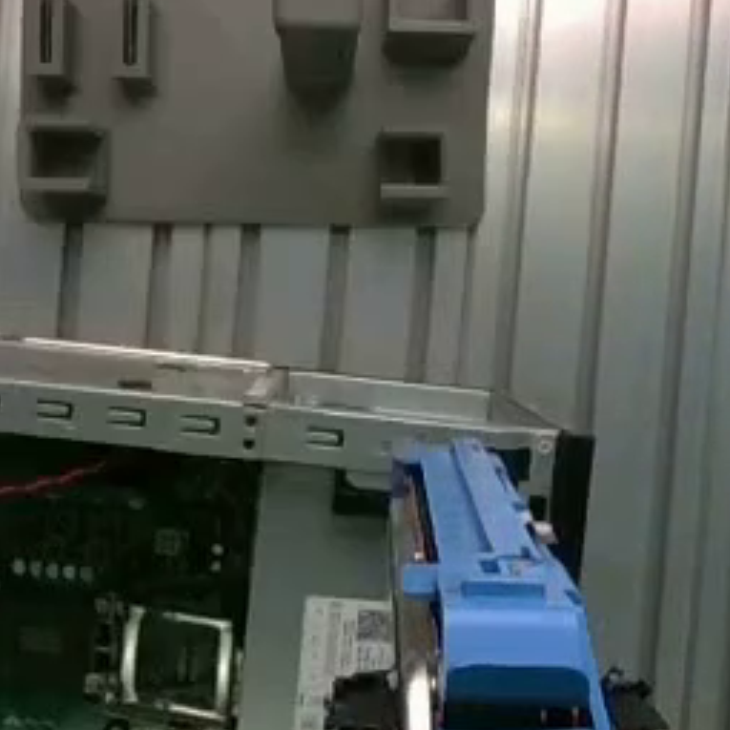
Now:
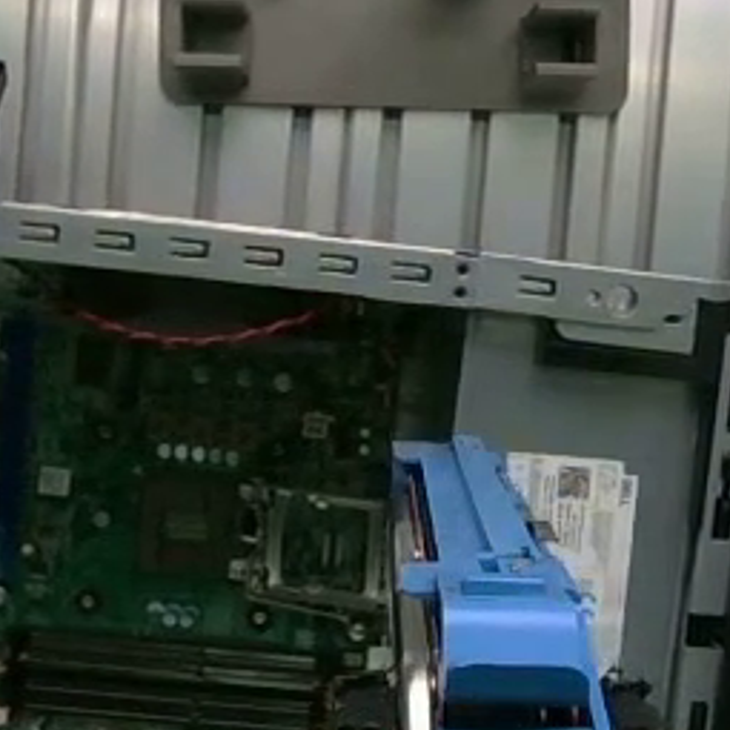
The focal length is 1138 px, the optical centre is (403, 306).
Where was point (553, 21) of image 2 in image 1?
[402, 142]
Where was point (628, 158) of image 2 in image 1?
[487, 271]
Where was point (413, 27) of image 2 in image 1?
[270, 144]
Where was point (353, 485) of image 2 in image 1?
[207, 600]
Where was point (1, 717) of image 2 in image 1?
out of view
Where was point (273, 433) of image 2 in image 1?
[129, 547]
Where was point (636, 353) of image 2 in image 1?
hidden
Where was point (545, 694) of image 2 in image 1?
on the gripper
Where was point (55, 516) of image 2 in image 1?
out of view
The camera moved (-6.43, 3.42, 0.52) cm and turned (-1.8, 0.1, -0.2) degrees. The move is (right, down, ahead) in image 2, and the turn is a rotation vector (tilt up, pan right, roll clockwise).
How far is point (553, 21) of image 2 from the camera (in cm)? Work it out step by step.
Match in image 1: (402, 142)
Lens distortion: small
With the camera's turn undone = (402, 142) rotated by (1.8, -0.1, 0.2) degrees = (401, 105)
Disparity in x = 401 − 553 = -152 px
Pixels from centre = 401 − 403 = -2 px
Depth = (focal length × move right − pixels from centre × move ahead) / disparity = (1138 × (-6.43) − (-2) × 0.52) / (-152) = (-7317.34 − (-1.04)) / (-152) = -7316.3 / (-152) = 48.1 cm
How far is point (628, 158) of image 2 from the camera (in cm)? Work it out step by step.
Match in image 1: (487, 271)
Lens distortion: small
With the camera's turn undone = (487, 271) rotated by (1.8, -0.1, 0.2) degrees = (485, 235)
Disparity in x = 485 − 628 = -143 px
Pixels from centre = 485 − 403 = 82 px
Depth = (focal length × move right − pixels from centre × move ahead) / disparity = (1138 × (-6.43) − 82 × 0.52) / (-143) = (-7317.34 − 42.64) / (-143) = -7359.98 / (-143) = 51.5 cm
